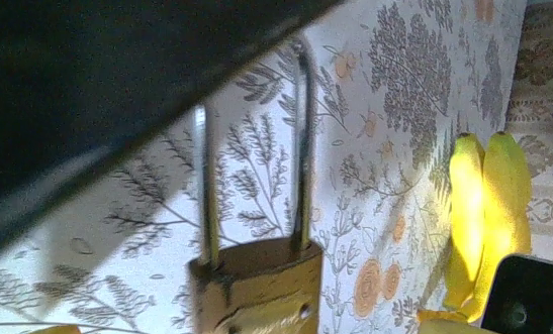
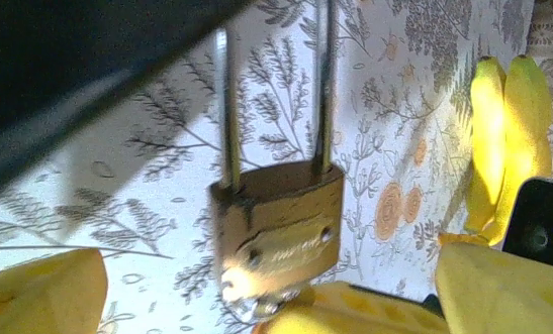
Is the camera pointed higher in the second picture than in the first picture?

No.

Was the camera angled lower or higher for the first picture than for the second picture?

Higher.

